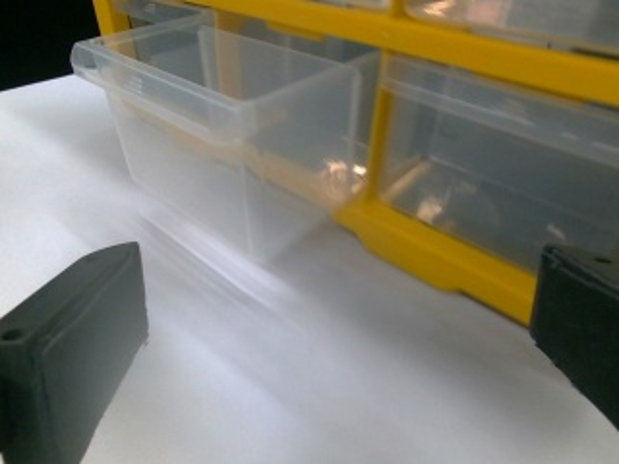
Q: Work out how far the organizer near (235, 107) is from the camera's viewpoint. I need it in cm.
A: 14.4 cm
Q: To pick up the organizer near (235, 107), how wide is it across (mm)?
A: 131 mm
